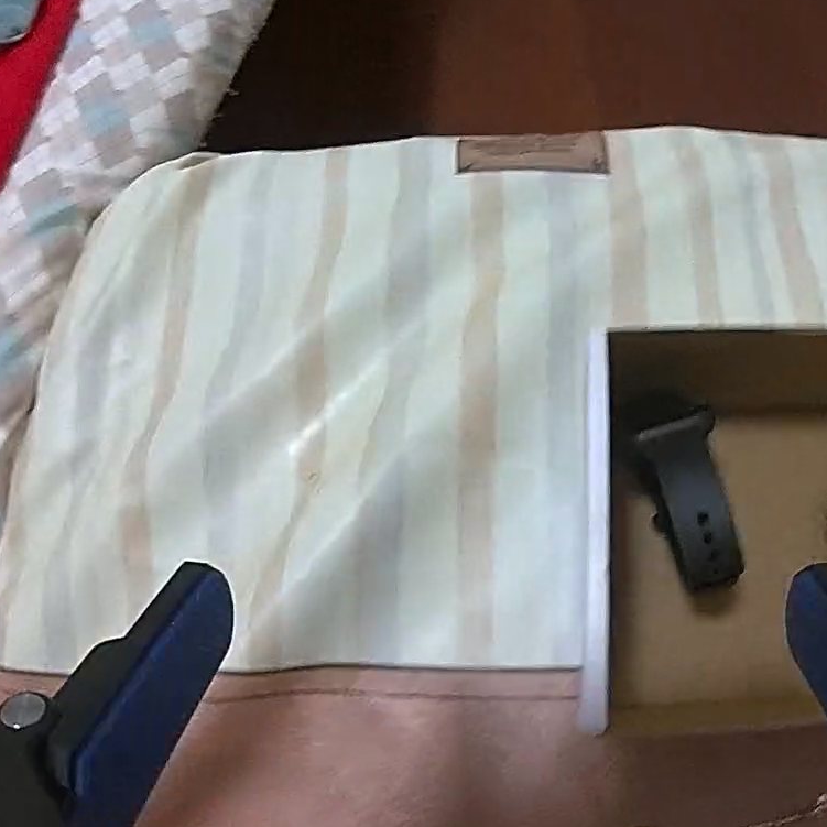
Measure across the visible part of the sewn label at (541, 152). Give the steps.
Physical size ≈ 7.6 cm
Edges: (456, 151), (608, 154)
Size in the image = √((608 - 456)² + (154 - 151)²) = 152 px
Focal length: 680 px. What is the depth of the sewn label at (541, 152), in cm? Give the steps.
Distance from the camera = focal length · physical size / size in the image = 680 · 7.6 / 152 = 34.0 cm
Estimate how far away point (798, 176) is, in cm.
30.8
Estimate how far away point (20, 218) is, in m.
0.313
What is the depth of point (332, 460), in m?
0.262
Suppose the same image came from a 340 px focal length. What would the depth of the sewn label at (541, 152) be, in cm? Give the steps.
Distance from the camera = focal length · physical size / size in the image = 340 · 7.6 / 152 = 17.0 cm
